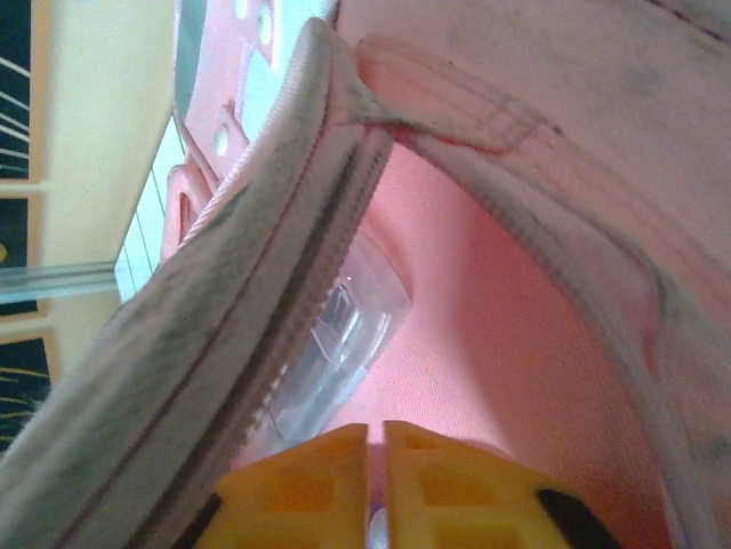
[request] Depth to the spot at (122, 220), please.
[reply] Seen from the camera, the spot at (122, 220) lies at a depth of 68.1 cm.
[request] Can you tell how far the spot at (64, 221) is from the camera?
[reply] The z-distance from the camera to the spot at (64, 221) is 63.7 cm.
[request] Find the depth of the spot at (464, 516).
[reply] In this image, the depth of the spot at (464, 516) is roughly 5.9 cm.
